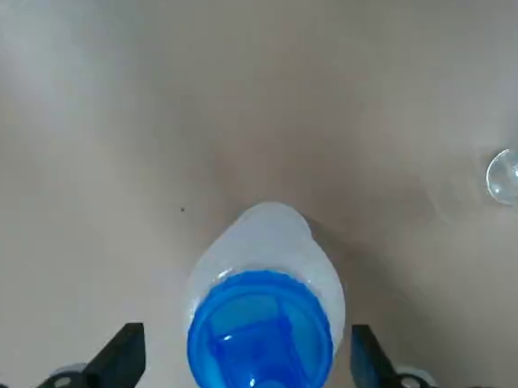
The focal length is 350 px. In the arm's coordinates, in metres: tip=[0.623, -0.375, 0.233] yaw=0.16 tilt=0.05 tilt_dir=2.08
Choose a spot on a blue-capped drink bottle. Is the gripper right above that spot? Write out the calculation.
Blue-capped drink bottle: pixel (266, 266)
Going straight down, the gripper lands at: (250, 329)
Gap right in the picture ≈ 0.007 m
Gap up in the picture ≈ 0.027 m
Picture right, in the arm's axes = (cos(yaw), sin(yaw)) = (cos(0.16), sin(0.16)) = (0.987, 0.159)
Picture up, in the arm's axes = (-sin(yaw), cos(yaw)) = (-0.159, 0.987)
Move = gap right × picture right + gap up × picture up = 0.007 × (0.987, 0.159) + 0.027 × (-0.159, 0.987) = (0.003, 0.028) m
Goal = tip + move = (0.623, -0.375) + (0.003, 0.028) = (0.626, -0.347) m
Distance to move = √(0.003² + 0.028²) = 0.028 m
Lined up (within 0.02 m)? 0.028 ≥ 0.02, so no
